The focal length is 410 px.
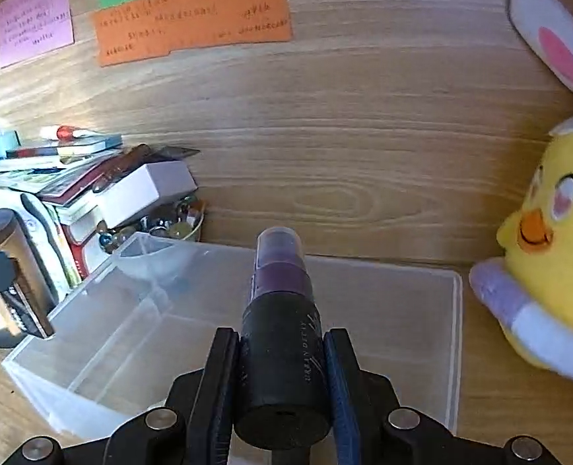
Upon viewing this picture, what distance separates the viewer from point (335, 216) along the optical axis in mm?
390

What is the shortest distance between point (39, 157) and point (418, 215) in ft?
1.240

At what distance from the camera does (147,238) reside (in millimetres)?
324

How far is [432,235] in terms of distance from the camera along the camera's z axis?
0.370 metres

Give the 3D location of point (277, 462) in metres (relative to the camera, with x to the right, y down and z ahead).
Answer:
(-0.005, 0.130, 0.205)

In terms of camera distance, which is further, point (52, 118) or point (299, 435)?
point (52, 118)

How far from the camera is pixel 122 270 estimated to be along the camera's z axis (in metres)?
0.309

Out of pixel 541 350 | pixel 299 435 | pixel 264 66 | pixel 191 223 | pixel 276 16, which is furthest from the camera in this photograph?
pixel 191 223

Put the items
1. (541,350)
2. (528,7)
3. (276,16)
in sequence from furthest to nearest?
1. (276,16)
2. (528,7)
3. (541,350)

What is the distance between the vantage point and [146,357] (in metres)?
0.308

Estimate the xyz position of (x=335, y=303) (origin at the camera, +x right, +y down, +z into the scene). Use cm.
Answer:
(3.6, 5.1, 29.2)

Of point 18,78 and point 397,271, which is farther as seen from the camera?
point 18,78

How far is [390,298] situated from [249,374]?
0.192 meters

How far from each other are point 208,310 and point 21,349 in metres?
0.163

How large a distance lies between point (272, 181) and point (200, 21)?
6.60 inches

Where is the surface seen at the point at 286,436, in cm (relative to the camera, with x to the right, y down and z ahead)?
(0.0, 5.1, 9.3)

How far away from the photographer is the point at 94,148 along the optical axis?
14.91 inches

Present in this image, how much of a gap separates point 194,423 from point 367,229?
0.330 m

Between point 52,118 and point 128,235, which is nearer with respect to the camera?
point 128,235

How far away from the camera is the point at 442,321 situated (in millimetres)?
262

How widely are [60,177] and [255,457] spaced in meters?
0.283

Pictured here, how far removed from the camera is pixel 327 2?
0.954 ft

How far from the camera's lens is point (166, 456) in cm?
6.7
